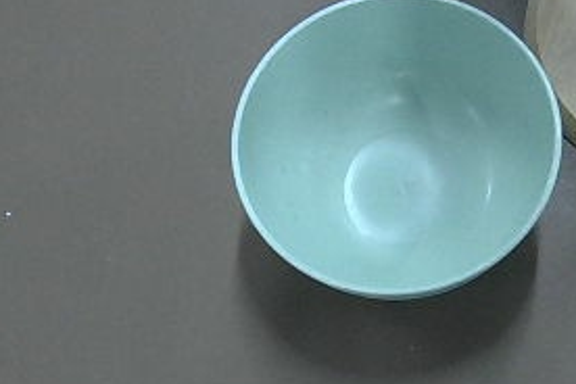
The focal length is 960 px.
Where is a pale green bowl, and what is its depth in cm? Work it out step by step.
Location: (397, 132)
Edge pixels: (284, 256), (509, 32)
Span in the image = sqrt((509 - 284)**2 + (256 - 32)**2) = 317 px
Real span ~ 13.0 cm
Depth = focal length * real span / span in the image = 960 * 13.0 / 317 = 39.4 cm
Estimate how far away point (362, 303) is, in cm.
43.0
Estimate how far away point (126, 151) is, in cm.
45.7
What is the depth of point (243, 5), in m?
0.473
